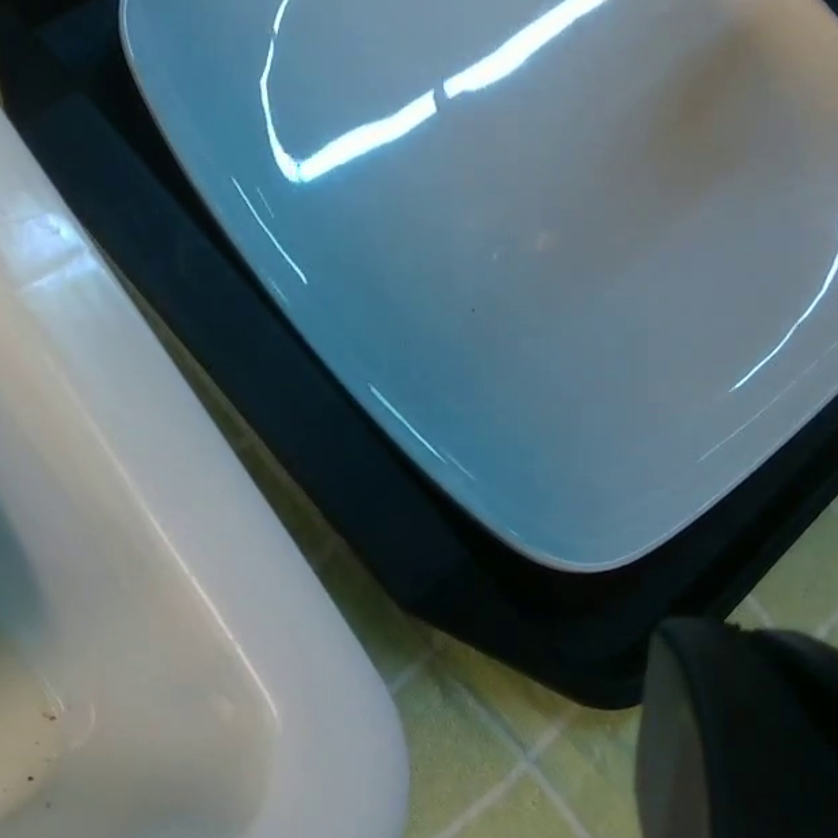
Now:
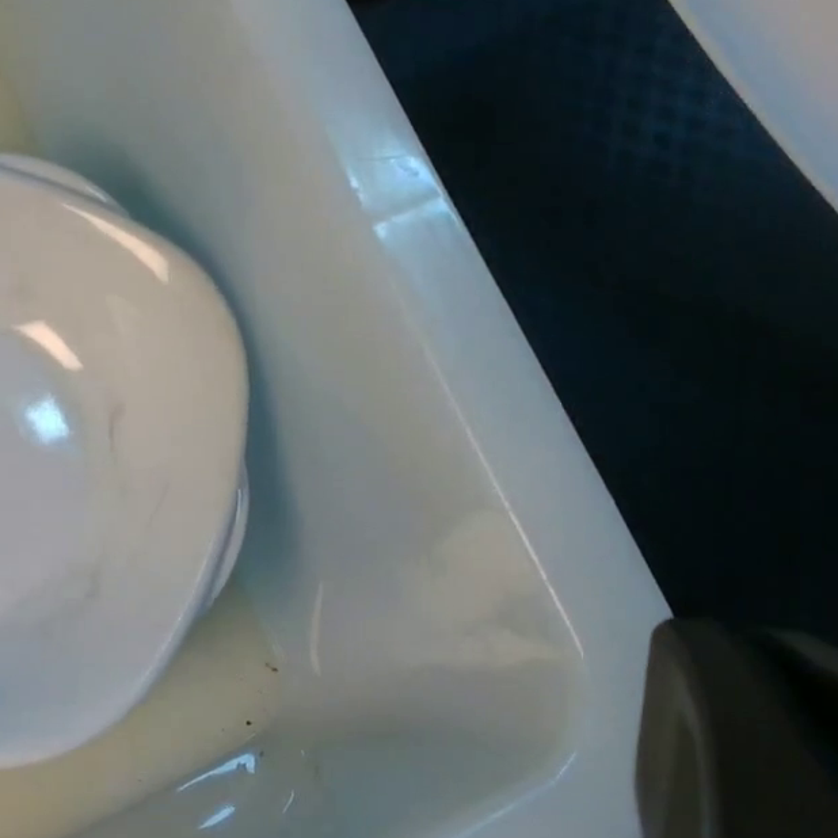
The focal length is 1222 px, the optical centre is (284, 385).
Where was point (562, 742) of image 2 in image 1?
[264, 795]
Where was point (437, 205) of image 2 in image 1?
[83, 261]
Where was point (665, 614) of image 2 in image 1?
[357, 646]
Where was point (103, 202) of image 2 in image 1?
out of view
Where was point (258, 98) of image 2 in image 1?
out of view
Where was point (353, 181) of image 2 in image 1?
out of view
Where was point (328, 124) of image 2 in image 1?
out of view
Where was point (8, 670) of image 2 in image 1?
out of view
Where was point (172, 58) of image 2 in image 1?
out of view
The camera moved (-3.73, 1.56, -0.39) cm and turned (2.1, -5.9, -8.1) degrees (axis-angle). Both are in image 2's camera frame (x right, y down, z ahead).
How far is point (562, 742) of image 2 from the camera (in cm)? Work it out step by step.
In image 1: (264, 795)
Lens distortion: small
Corrected for the turn = (264, 795) rotated by (-2.1, 5.9, 8.1) degrees = (329, 848)
Shift in x = 329 - 562 = -233 px
Pixels from centre = 329 - 284 = 45 px
Depth = (focal length * move right - pixels from centre * move ahead) / shift = (1222 * (-3.73) - 45 * (-0.39)) / (-233) = (-4558.06 - (-17.55)) / (-233) = -4540.51 / (-233) = 19.5 cm
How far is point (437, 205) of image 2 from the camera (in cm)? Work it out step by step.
In image 1: (83, 261)
Lens distortion: small
Corrected for the turn = (83, 261) rotated by (-2.1, 5.9, 8.1) degrees = (227, 289)
Shift in x = 227 - 437 = -210 px
Pixels from centre = 227 - 284 = -57 px
Depth = (focal length * move right - pixels from centre * move ahead) / shift = (1222 * (-3.73) - (-57) * (-0.39)) / (-210) = (-4558.06 - 22.23) / (-210) = -4580.29 / (-210) = 21.8 cm
